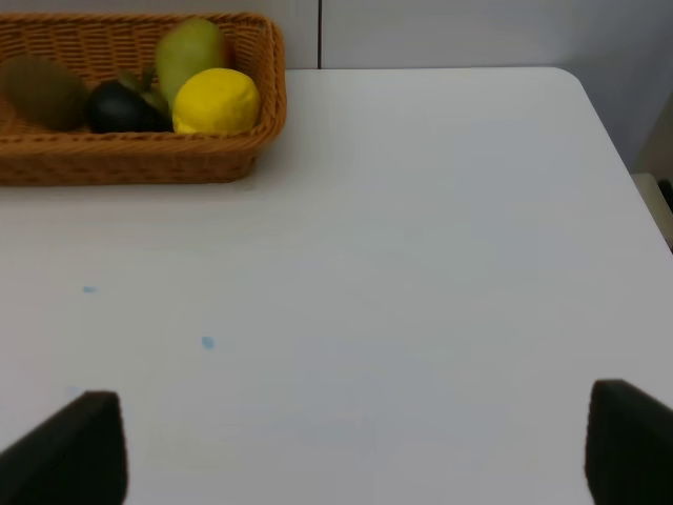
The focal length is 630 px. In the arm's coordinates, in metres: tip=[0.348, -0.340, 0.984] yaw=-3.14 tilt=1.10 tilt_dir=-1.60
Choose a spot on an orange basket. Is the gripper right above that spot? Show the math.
Orange basket: at (127, 158)
Where the gripper would land: below the image
Gap right in the image ≈ -0.151 m
Gap up in the image ≈ 0.326 m
Image right, in the arm's axes = (cos(yaw), sin(yaw)) = (cos(-3.14), sin(-3.14)) = (-1.000, -0.002)
Image up, in the arm's axes = (-sin(yaw), cos(yaw)) = (0.002, -1.000)
Move = gap right × image right + gap up × image up = -0.151 × (-1.000, -0.002) + 0.326 × (0.002, -1.000) = (0.152, -0.326) m
Goal = tip + move = (0.348, -0.340) + (0.152, -0.326) = (0.500, -0.666) m
Length of the move = √(0.152² + (-0.326)²) = 0.360 m
Lined up (within 0.02 m)? 0.360 ≥ 0.02, so no
